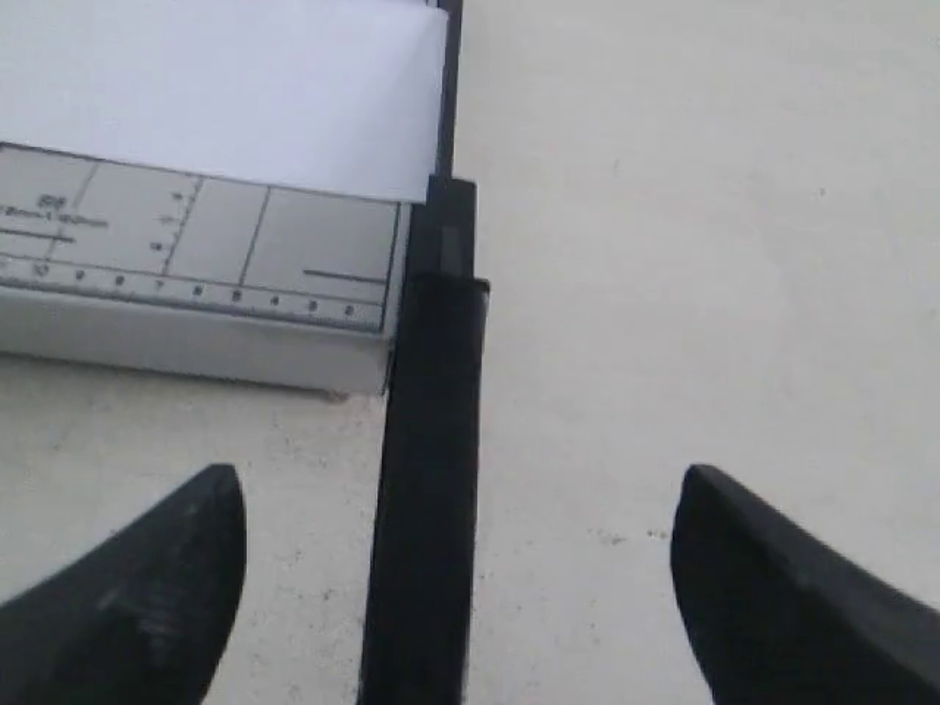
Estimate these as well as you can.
In the picture, would the white paper near (304, 94) be moved right or left to get to the grey gridded trimmer board near (135, 265)?
Answer:
Left.
To widen the gap from the white paper near (304, 94), which vertical direction should the gripper move in the picture?
Answer:
Down.
On the screen, to get to the white paper near (304, 94), which vertical direction does the grey gridded trimmer board near (135, 265) need to take?
Answer:
Up.
Will the fingertips go beyond the white paper near (304, 94) if the gripper is pushed forward 30 centimetres?
Answer:
Yes.
